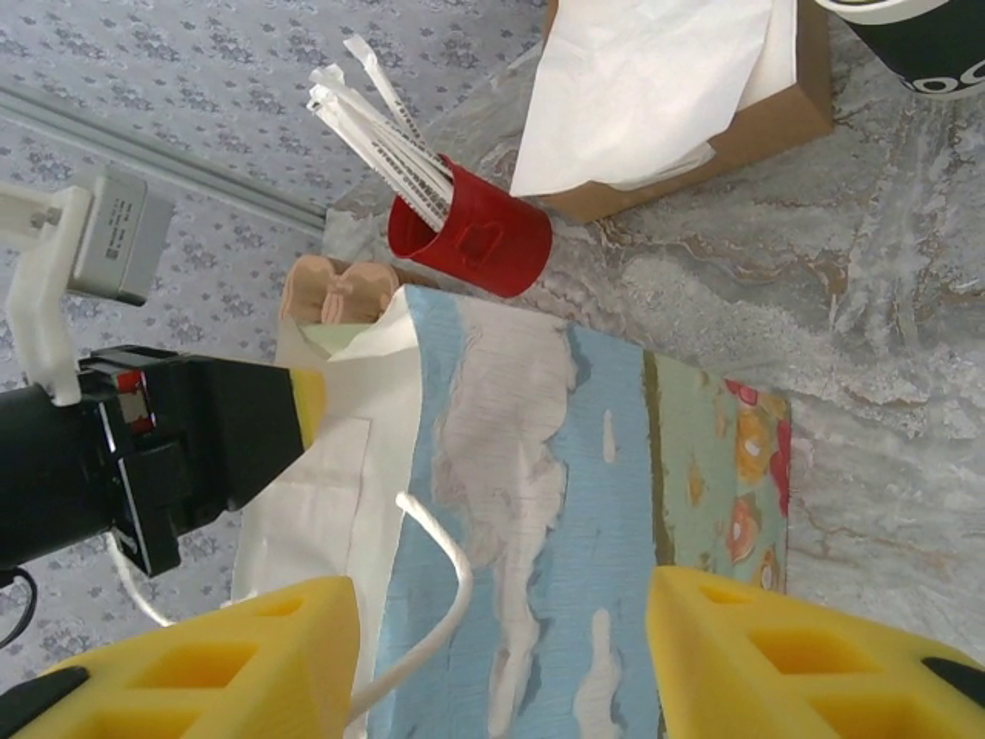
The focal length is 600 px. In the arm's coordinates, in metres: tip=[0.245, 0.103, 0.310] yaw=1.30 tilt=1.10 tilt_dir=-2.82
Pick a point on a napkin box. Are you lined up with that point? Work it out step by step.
Napkin box: pixel (677, 93)
Spot straight below the gripper: (971, 600)
Gap right in the image ≈ -0.070 m
Gap up in the image ≈ 0.334 m
Image right, in the arm's axes = (cos(yaw), sin(yaw)) = (cos(1.30), sin(1.30)) = (0.267, 0.964)
Image up, in the arm's axes = (-sin(yaw), cos(yaw)) = (-0.964, 0.267)
Move = gap right * image right + gap up * image up = -0.070 * (0.267, 0.964) + 0.334 * (-0.964, 0.267) = (-0.341, 0.022) m
New position = tip + move = (0.245, 0.103) + (-0.341, 0.022) = (-0.096, 0.125) m
Length of the move = sqrt((-0.341)^2 + 0.022^2) = 0.342 m
Lined up (within 0.02 m)? 0.342 >= 0.02, so no
